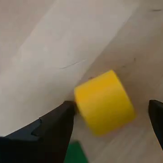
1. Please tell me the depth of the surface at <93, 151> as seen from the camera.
About 10.8 centimetres
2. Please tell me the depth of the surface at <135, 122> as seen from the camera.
About 10.3 centimetres
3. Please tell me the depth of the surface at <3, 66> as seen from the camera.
About 10.6 centimetres
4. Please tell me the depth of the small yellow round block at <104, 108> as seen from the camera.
About 8.2 centimetres
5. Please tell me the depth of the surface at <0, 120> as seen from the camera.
About 11.1 centimetres
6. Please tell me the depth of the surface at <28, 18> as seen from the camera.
About 10.0 centimetres
